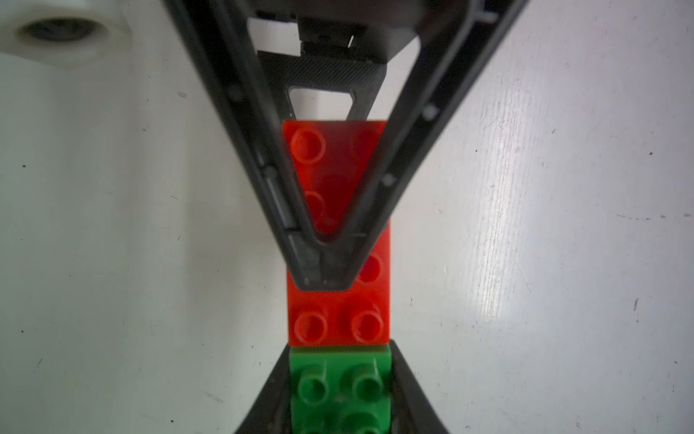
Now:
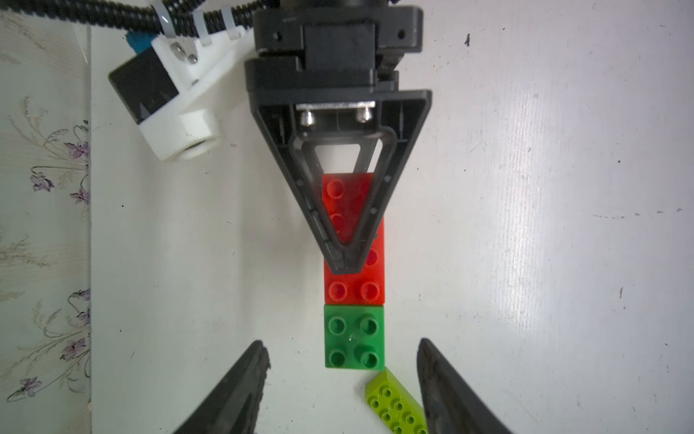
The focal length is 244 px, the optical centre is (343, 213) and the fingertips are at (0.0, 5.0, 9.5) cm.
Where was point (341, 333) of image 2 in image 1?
[320, 401]
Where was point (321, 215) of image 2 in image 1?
[283, 177]
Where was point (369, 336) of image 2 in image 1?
[368, 405]
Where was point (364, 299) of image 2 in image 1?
[358, 340]
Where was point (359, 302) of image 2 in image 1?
[348, 343]
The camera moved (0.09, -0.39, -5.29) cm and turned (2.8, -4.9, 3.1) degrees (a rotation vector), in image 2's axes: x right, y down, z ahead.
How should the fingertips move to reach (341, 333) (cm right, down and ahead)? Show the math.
In image 1: (320, 401)
Lens distortion: small
Without the rotation = (320, 401) rotated by (-2.8, 4.9, -3.1) degrees = (351, 421)
Disparity in y = 421 − 333 = 88 px
Pixels from centre = 421 − 213 = 208 px
Depth = (focal length × move down − pixels from centre × move ahead) ÷ disparity = (244 × (-0.39) − 208 × (-5.29)) ÷ 88 = (-95.16 − (-1100.32)) ÷ 88 = 1005.16 ÷ 88 = 11.4 cm
Right of the camera ≈ -0.1 cm
Down from the camera ≈ 5.2 cm
From the fingertips = (right, down, depth) − fingertips = (-0.1, 5.2, 11.4) − (0.0, 5.0, 9.5) = (-0.1, 0.2, 1.9) cm
Would closing now pinch that exact spot? no
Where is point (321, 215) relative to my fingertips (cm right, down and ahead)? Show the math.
In image 1: (283, 177)
Lens distortion: small, but non-square pixels can throw off triangulation
Depth by eye ≈ 11.1 cm
Right of the camera = (x − centre x) × depth ÷ focal length = (321 − 343) × 11.1 ÷ 244 = -1.0 cm
Down from the camera = (y − centre y) × depth ÷ focal length = (215 − 213) × 11.1 ÷ 244 = 0.1 cm
From the fingertips = (right, down, depth) − fingertips = (-1.0, 0.1, 11.1) − (0.0, 5.0, 9.5) = (-1.0, -4.9, 1.6) cm
Would closing now pinch that exact spot? no
